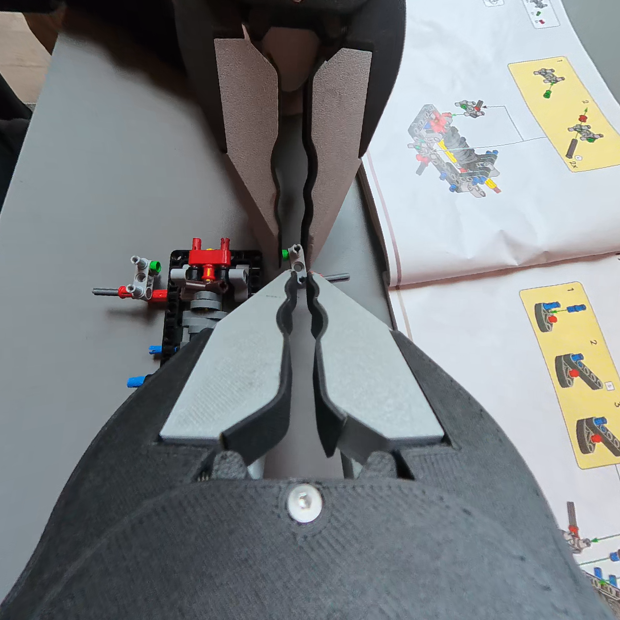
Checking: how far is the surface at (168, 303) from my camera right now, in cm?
About 16.9 centimetres.

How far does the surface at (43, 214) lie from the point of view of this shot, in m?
The camera is 0.189 metres from the surface at (43, 214).

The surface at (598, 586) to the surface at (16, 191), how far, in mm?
Roughly 406 millimetres.

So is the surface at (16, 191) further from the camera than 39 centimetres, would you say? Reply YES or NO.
NO

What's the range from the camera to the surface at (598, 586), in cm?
I'd estimate 15.0 centimetres.

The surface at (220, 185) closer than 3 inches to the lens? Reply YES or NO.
NO

